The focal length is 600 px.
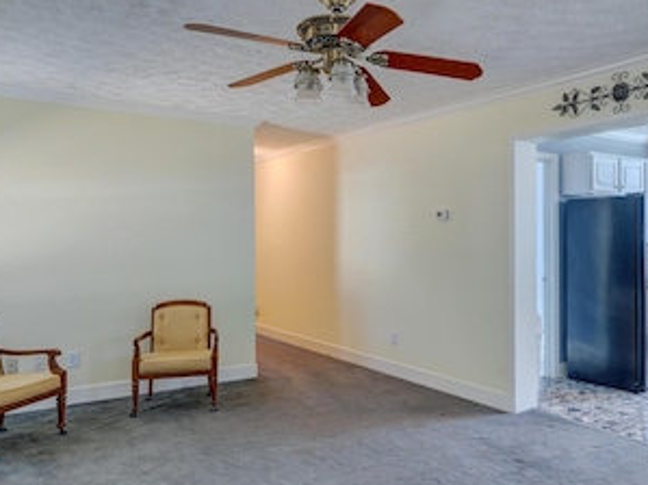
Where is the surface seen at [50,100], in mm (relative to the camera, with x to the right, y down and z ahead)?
(-2067, -1112, 5246)

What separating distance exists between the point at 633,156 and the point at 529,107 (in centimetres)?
237

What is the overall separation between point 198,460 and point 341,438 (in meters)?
0.90

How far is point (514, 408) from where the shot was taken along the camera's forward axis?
14.5 feet

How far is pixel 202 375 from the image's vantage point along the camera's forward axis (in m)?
5.44

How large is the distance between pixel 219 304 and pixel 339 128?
6.79 feet

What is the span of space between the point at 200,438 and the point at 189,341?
127cm

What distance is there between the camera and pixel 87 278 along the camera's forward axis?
5.40 metres

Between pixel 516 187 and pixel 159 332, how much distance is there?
3.22m

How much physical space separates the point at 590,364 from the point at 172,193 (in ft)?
13.5

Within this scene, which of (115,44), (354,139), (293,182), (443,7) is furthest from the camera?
(293,182)

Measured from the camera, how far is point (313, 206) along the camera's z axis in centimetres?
718

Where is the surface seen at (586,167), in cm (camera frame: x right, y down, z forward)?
(239, -68, 510)

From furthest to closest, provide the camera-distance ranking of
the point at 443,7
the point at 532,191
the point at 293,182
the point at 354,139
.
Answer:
the point at 293,182
the point at 354,139
the point at 532,191
the point at 443,7

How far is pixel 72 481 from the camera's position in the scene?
12.0ft

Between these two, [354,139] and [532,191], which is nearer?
[532,191]

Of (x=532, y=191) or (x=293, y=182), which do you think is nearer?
(x=532, y=191)

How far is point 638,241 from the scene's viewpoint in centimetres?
469

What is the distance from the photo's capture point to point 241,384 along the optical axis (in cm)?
576

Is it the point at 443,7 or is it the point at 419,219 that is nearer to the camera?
the point at 443,7

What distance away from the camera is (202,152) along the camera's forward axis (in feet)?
19.1

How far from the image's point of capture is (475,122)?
483 centimetres

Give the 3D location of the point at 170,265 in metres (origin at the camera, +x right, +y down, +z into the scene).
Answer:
(-1.30, 0.21, 5.72)
